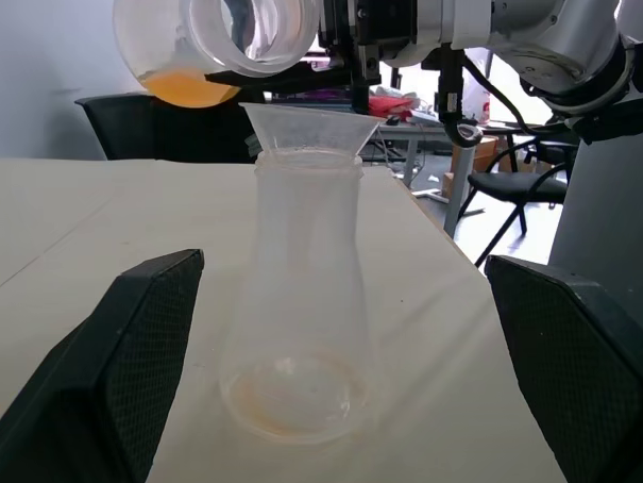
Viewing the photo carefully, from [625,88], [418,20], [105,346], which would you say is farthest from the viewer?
[625,88]

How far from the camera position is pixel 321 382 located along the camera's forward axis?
24.2 cm

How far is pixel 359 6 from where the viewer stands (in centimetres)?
20.2

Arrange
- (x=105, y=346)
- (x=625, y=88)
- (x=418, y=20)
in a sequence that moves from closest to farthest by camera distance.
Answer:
(x=105, y=346) < (x=418, y=20) < (x=625, y=88)

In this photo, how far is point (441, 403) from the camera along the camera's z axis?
0.775 feet

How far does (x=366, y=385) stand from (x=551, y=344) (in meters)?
0.181

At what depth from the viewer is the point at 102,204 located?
51.3 centimetres

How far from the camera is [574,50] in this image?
258 mm

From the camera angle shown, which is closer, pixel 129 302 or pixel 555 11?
pixel 129 302

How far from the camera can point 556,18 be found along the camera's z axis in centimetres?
25.0

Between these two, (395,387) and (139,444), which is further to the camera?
(395,387)

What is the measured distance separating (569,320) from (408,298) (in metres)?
0.277

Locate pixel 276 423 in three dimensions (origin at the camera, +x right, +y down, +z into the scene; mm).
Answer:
(-23, 93, 212)

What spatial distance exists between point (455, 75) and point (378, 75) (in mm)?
69

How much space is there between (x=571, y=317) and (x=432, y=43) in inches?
7.61

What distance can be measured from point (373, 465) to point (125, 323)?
6.76 inches

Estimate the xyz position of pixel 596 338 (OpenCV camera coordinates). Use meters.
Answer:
(0.043, 0.015, 0.065)

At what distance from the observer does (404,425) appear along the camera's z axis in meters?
0.220

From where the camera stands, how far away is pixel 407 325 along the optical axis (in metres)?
0.307

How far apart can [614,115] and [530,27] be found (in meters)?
0.125

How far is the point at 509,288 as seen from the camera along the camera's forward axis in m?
0.092

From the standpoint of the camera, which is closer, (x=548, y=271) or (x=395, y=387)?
(x=548, y=271)

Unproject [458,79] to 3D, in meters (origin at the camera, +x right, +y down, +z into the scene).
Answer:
(0.088, -0.105, 0.268)
